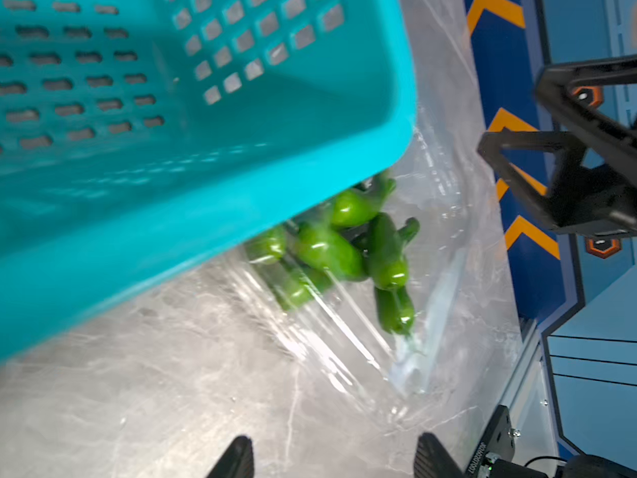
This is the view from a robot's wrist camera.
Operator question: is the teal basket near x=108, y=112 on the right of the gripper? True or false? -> False.
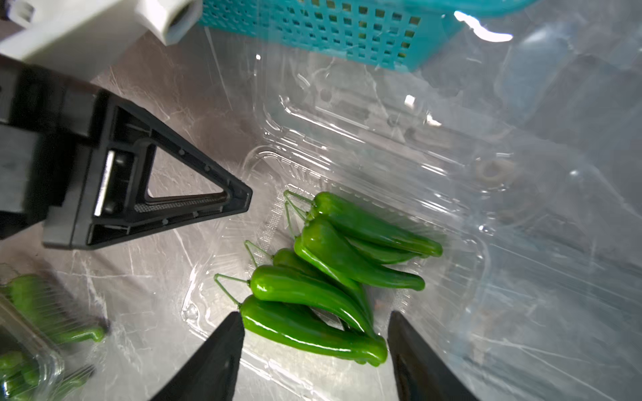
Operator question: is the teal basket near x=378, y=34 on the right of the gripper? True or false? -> True.
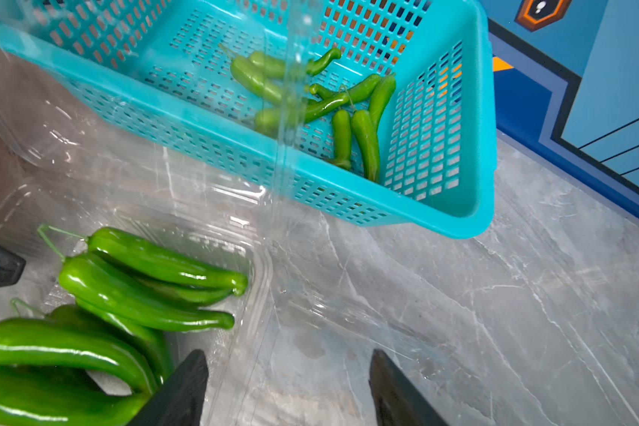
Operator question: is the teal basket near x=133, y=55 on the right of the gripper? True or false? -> False.
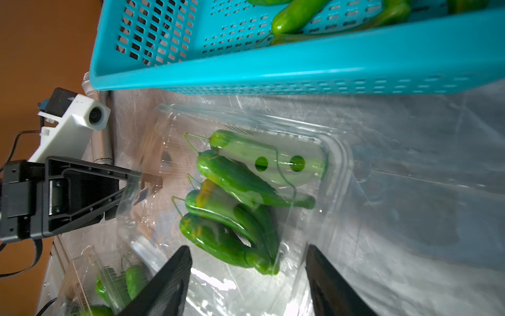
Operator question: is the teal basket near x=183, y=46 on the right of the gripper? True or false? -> False.
